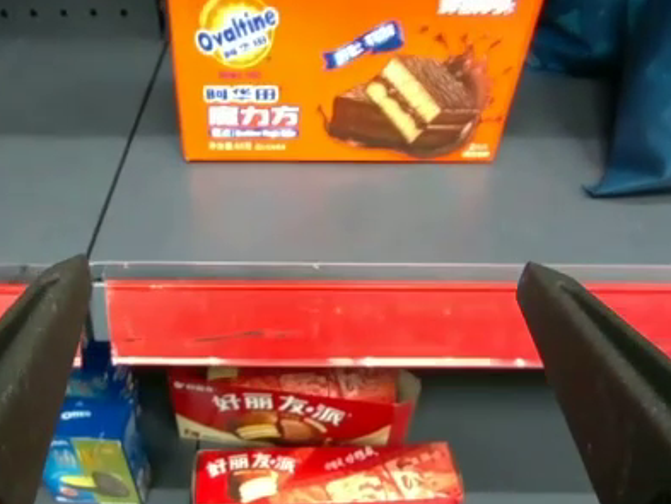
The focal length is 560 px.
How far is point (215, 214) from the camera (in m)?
0.279
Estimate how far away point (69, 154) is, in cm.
32.4
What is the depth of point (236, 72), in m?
0.281
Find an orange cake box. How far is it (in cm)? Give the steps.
Location: (333, 72)
Opposite edges: (175, 74), (519, 74)
Apparent span = 519 − 175 = 344 px
Real span ≈ 17.5 cm
Depth = focal length × real span / apparent span = 560 × 17.5 / 344 = 28.5 cm
